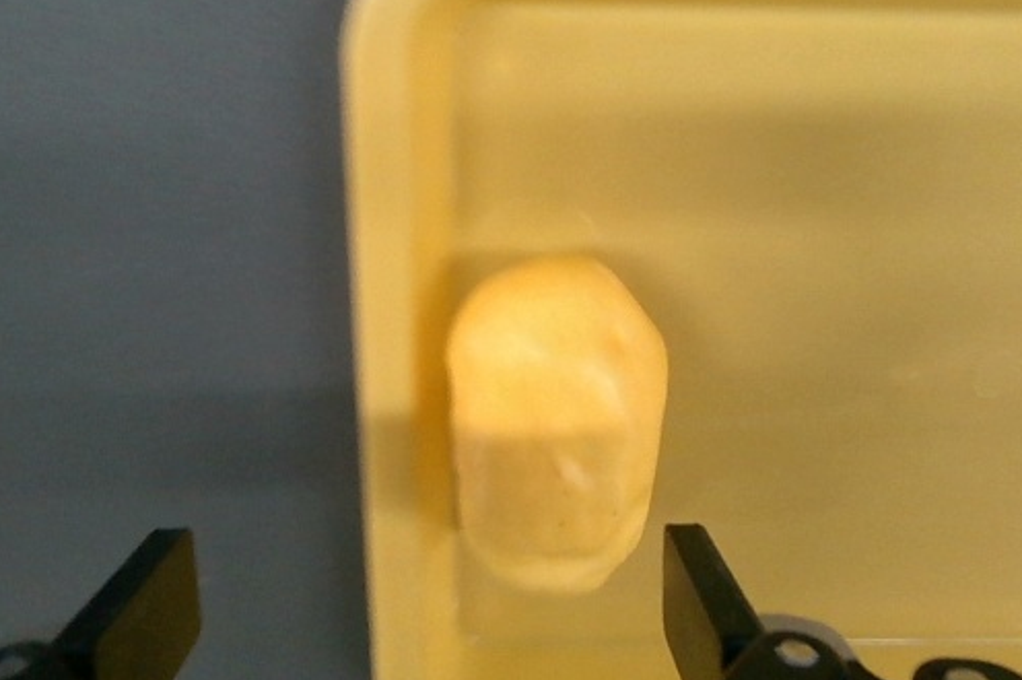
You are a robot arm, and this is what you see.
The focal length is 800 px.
Prompt: Determine the physical width of the potato at 555,415. (in centimeters)
Response: 5.9

Prompt: Estimate depth: the potato at 555,415. (in centimeters)
Response: 20.8

